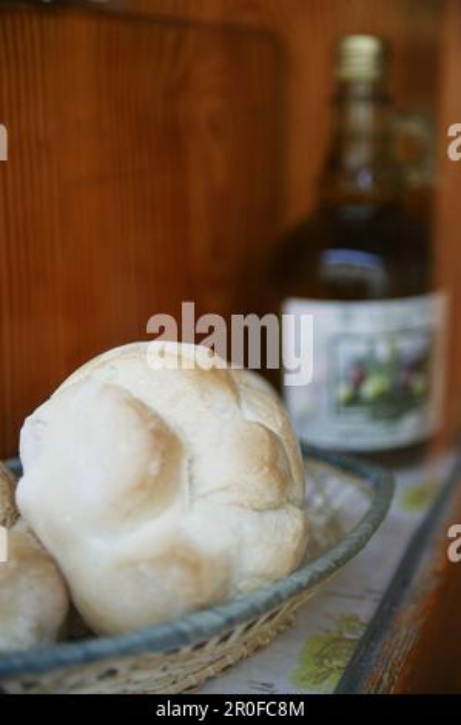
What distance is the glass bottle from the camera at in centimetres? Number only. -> 87.8
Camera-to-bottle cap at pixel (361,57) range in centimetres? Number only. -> 86.1
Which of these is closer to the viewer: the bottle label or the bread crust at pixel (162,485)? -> bread crust
